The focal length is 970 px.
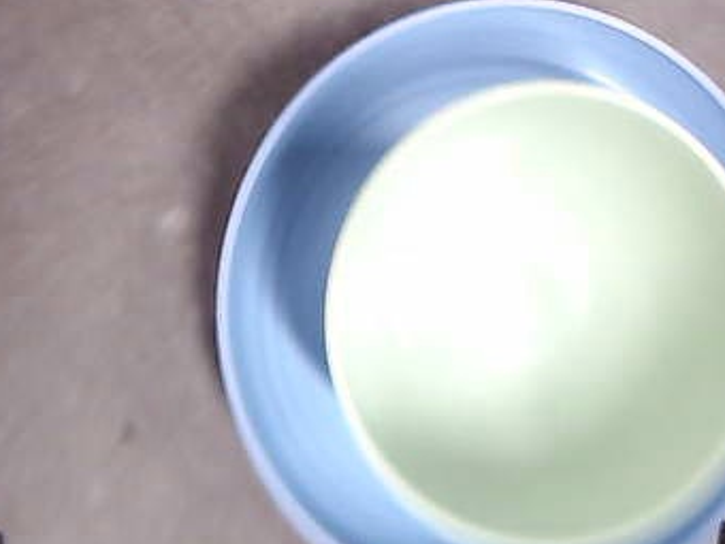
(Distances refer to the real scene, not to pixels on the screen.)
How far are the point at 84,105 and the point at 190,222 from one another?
0.049 m

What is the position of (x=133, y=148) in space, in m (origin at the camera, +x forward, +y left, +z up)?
(0.310, 0.073, 0.039)

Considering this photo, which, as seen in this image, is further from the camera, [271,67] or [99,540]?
[271,67]

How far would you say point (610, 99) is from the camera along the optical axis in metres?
0.284

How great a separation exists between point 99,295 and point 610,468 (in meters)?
0.169

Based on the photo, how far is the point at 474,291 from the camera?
327 millimetres

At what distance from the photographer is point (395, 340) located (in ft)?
1.016

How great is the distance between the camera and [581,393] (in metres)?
0.327

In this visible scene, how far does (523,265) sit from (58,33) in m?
0.168

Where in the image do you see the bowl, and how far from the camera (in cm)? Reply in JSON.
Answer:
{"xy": [555, 323], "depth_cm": 33.5}

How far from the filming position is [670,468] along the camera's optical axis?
0.965 ft

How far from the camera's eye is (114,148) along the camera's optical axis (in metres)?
0.309

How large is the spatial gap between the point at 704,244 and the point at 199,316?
0.537 feet

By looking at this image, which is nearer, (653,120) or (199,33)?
(653,120)

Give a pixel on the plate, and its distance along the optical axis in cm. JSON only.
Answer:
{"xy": [276, 261], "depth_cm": 30.5}

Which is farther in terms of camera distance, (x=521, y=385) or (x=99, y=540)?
(x=521, y=385)

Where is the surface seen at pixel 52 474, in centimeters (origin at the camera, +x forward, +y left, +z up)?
(29.8, 9.6, -6.3)

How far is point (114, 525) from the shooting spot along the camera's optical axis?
301mm

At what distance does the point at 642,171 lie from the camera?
1.019 feet
